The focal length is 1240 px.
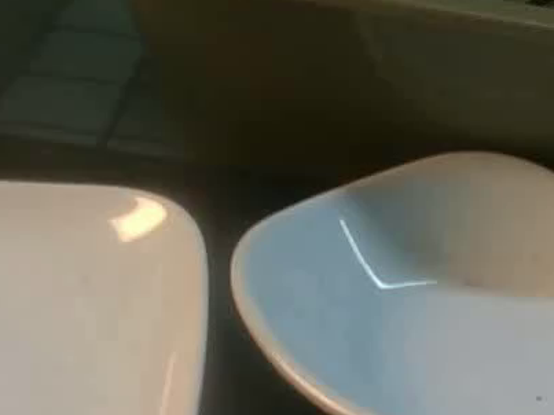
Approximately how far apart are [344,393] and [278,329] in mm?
30

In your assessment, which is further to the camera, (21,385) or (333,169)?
(333,169)

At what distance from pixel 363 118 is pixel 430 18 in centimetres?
5.4

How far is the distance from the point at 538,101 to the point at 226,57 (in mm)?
95

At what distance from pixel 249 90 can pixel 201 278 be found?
7.6 centimetres

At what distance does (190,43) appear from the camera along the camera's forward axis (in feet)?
1.275

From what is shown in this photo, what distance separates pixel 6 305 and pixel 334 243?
0.301 feet

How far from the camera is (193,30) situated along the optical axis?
0.384 metres

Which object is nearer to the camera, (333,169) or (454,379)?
(454,379)

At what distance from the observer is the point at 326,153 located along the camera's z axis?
413mm

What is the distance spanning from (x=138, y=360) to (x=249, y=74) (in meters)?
0.102

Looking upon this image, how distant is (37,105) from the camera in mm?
470

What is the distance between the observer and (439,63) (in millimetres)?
368

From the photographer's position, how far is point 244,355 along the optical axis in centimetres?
34.6

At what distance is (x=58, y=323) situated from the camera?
0.354 metres

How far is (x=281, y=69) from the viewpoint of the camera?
387 mm

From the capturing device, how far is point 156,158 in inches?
17.08

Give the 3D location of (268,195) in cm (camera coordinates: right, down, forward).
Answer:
(-0.3, -0.4, 41.5)

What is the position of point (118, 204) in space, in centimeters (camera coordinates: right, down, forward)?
(-4.5, -0.1, 37.4)

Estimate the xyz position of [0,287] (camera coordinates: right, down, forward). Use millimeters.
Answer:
(-75, 23, 366)
